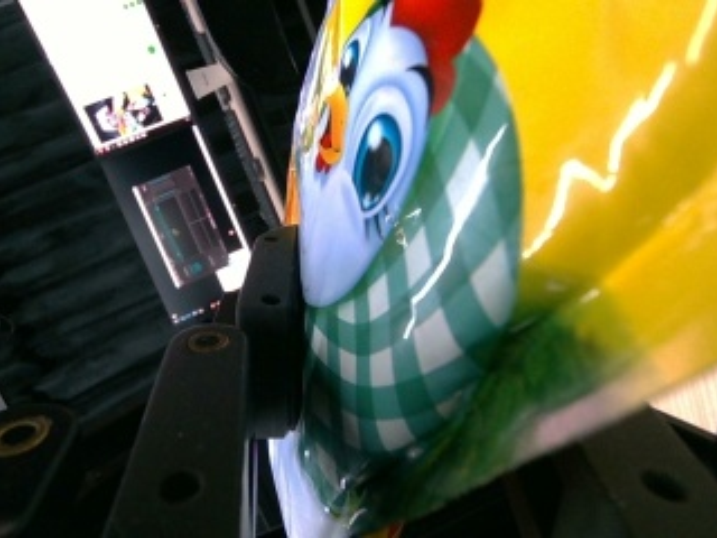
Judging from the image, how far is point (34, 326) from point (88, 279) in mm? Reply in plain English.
About 327 millimetres apart.
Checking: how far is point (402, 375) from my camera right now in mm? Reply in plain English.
68 millimetres.
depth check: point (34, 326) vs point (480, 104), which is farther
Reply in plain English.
Farther: point (34, 326)
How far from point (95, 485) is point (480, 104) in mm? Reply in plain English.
69 millimetres or so.
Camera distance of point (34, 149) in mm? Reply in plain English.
Its depth is about 2017 millimetres.
